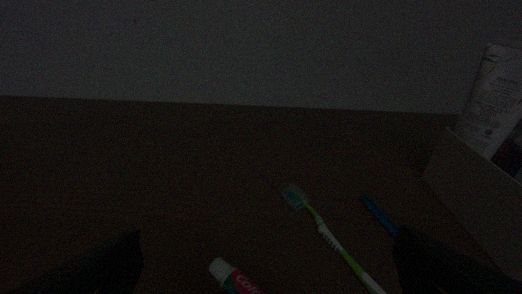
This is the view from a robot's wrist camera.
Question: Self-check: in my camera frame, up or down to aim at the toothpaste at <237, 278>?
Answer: down

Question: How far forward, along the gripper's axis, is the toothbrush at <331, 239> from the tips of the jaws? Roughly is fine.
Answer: approx. 15 cm

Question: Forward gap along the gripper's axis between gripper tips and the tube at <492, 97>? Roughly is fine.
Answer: approx. 24 cm

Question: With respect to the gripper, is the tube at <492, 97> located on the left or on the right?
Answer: right

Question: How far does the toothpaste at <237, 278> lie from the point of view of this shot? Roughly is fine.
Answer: approx. 23 cm

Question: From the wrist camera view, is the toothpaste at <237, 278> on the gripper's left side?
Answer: yes

